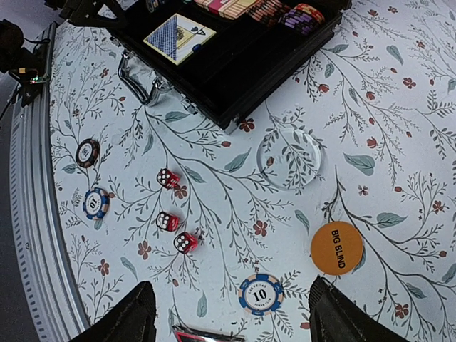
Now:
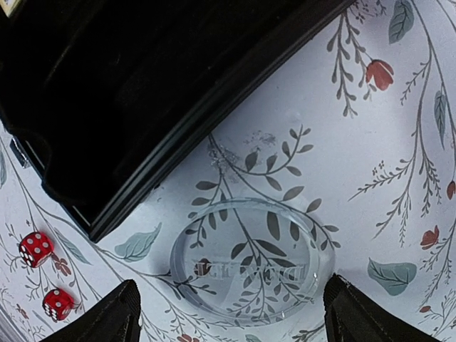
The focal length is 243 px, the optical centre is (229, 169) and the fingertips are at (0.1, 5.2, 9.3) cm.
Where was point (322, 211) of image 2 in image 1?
[314, 132]
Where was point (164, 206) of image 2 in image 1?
[252, 139]
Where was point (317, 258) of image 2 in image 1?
[318, 151]
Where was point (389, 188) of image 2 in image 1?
[339, 123]
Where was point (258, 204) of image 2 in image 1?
[289, 130]
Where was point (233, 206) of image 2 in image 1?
[280, 132]
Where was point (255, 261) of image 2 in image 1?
[292, 154]
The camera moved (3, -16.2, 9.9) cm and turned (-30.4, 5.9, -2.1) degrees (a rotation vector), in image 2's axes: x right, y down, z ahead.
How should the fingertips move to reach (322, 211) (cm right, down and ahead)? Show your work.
In image 1: (314, 132)
Lens distortion: small
With the camera's turn undone = (314, 132) rotated by (30.4, -5.9, 2.1) degrees = (309, -20)
Shift in y = -20 - 211 = -231 px
Pixels from centre = -20 - 169 = -189 px
Depth = (focal length * move down - pixels from centre * move ahead) / shift = (243 * (-16.2) - (-189) * 9.9) / (-231) = (-3936.6 - (-1871.1)) / (-231) = -2065.5 / (-231) = 8.9 cm
Right of the camera: about 3.6 cm
Down from the camera: about 1.6 cm
Offset = (right, down, depth) - fingertips = (3.6, 1.6, 8.9) - (0.1, 5.2, 9.3) = (3.5, -3.6, -0.4) cm
Between the fingers? no
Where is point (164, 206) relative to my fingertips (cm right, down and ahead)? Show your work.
In image 1: (252, 139)
Lens distortion: small
With the camera's turn undone = (252, 139) rotated by (30.4, -5.9, 2.1) degrees = (233, -16)
Shift in y = -16 - 206 = -222 px
Pixels from centre = -16 - 169 = -185 px
Depth = (focal length * move down - pixels from centre * move ahead) / shift = (243 * (-16.2) - (-185) * 9.9) / (-222) = (-3936.6 - (-1831.5)) / (-222) = -2105.1 / (-222) = 9.5 cm
Right of the camera = (x - centre x) * depth / focal length = (164 - 229) * 9.5 / 243 = -2.5 cm
Down from the camera = (y - centre y) * depth / focal length = (206 - 169) * 9.5 / 243 = 1.4 cm
Offset = (right, down, depth) - fingertips = (-2.5, 1.4, 9.5) - (0.1, 5.2, 9.3) = (-2.6, -3.8, 0.2) cm
Between the fingers? no
